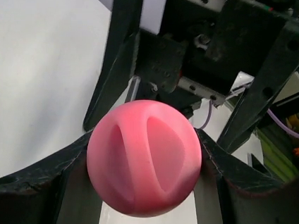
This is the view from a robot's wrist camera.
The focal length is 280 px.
**Find the distance between point column 202, row 125 and the camera. (in cm) Use a full sentence.**
From the lens, point column 202, row 125 is about 78.4 centimeters away.

**Range to the cap at column 144, row 156 (cm)? Use a full sentence.**
The camera is separated from the cap at column 144, row 156 by 9.7 centimeters.

**How distant is the cap at column 144, row 156 from point column 94, row 116 (cm)? Use a full sentence.**
The vector from point column 94, row 116 to the cap at column 144, row 156 has a length of 11.4 centimeters.

**Taking depth into account, what's the distance between point column 245, row 168 and point column 0, row 30 (cm)? Use a full sentence.**
Point column 0, row 30 lies at a distance from point column 245, row 168 of about 47.5 centimeters.

**What is the depth value of point column 0, row 30 (cm)? Use a full sentence.**
In camera coordinates, point column 0, row 30 has a depth of 44.8 centimeters.

**distance from camera to point column 94, row 116 (cm)? Use a full sentence.**
The camera depth at point column 94, row 116 is 20.4 centimeters.

**From the camera, how far is point column 196, row 26 (cm)? Use a full sentence.**
Looking through the camera, point column 196, row 26 is about 21.1 centimeters away.

**Point column 245, row 168 — depth (cm)? Use a full sentence.**
The distance between the camera and point column 245, row 168 comes out to 8.8 centimeters.

